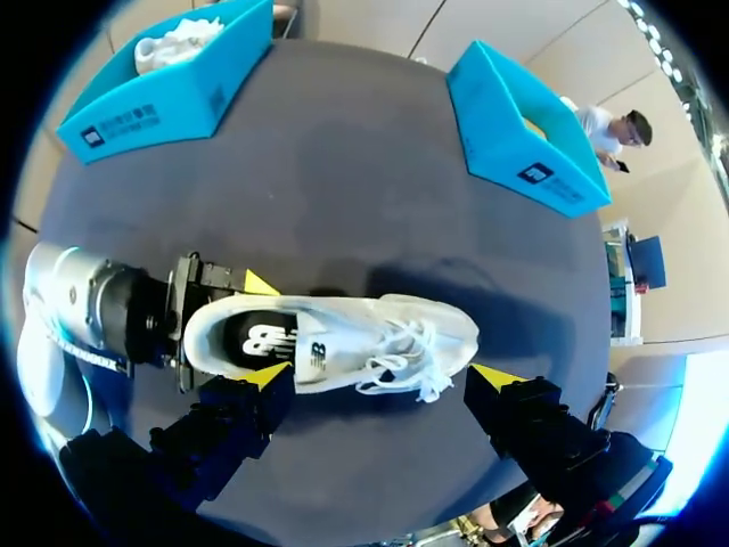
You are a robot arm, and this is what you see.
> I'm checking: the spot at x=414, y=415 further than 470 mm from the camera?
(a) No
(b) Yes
a
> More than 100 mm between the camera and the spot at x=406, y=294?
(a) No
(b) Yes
b
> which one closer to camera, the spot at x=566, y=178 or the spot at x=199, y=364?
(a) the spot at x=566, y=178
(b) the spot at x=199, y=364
b
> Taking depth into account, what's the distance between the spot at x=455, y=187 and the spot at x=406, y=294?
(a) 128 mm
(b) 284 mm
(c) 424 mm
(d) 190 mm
d
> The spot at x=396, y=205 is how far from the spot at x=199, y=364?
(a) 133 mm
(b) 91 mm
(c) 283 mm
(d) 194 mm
c
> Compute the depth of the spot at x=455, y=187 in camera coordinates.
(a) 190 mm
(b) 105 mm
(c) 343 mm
c
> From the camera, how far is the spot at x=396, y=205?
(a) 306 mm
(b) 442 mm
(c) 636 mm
a
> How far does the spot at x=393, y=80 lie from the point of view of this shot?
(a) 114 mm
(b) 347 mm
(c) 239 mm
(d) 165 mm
b
